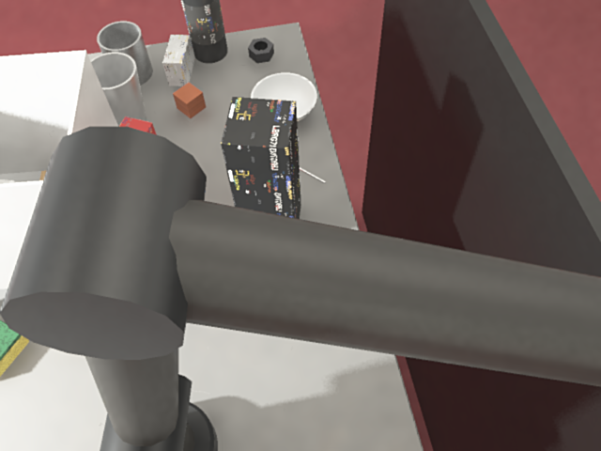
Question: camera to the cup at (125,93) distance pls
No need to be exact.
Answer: 857 mm

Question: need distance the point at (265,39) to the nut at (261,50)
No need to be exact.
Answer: 22 mm

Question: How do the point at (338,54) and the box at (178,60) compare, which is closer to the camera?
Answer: the box at (178,60)

